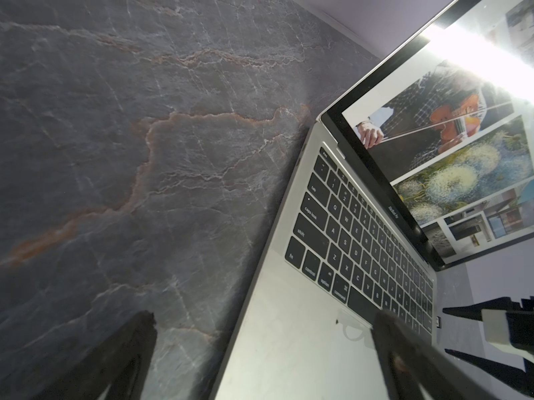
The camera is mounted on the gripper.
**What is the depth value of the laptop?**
20.6 cm

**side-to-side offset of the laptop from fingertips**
right 8.4 cm

